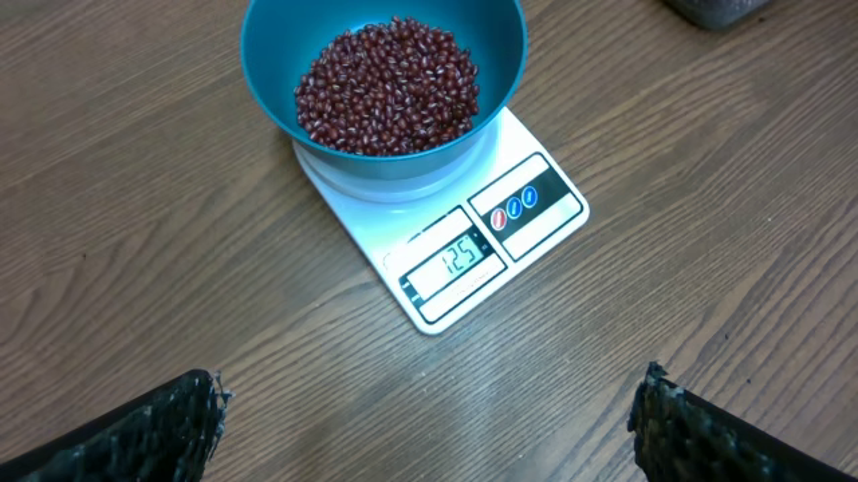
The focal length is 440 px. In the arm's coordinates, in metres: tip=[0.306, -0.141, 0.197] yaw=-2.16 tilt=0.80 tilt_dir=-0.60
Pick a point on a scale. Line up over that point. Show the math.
Scale: at (451, 228)
Spot straight below the gripper: (426, 397)
Gap right in the image: about 0.016 m
Gap up in the image: about 0.111 m
Image right, in the arm's axes = (cos(yaw), sin(yaw)) = (cos(-2.16), sin(-2.16)) = (-0.556, -0.831)
Image up, in the arm's axes = (-sin(yaw), cos(yaw)) = (0.831, -0.556)
Move = gap right * image right + gap up * image up = 0.016 * (-0.556, -0.831) + 0.111 * (0.831, -0.556) = (0.083, -0.075) m
Goal = tip + move = (0.306, -0.141) + (0.083, -0.075) = (0.389, -0.216) m
Distance to move = sqrt(0.083^2 + (-0.075)^2) = 0.112 m
Already lined up (within 0.02 m)? 0.112 >= 0.02, so no
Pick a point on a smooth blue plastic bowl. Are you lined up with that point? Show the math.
Smooth blue plastic bowl: at (290, 26)
Spot straight below the gripper: (426, 397)
Gap right in the image: about -0.093 m
Gap up in the image: about 0.230 m
Image right, in the arm's axes = (cos(yaw), sin(yaw)) = (cos(-2.16), sin(-2.16)) = (-0.556, -0.831)
Image up, in the arm's axes = (-sin(yaw), cos(yaw)) = (0.831, -0.556)
Move = gap right * image right + gap up * image up = -0.093 * (-0.556, -0.831) + 0.230 * (0.831, -0.556) = (0.243, -0.051) m
Goal = tip + move = (0.306, -0.141) + (0.243, -0.051) = (0.549, -0.192) m
Distance to move = sqrt(0.243^2 + (-0.051)^2) = 0.248 m
Lined up (within 0.02 m)? 0.248 >= 0.02, so no
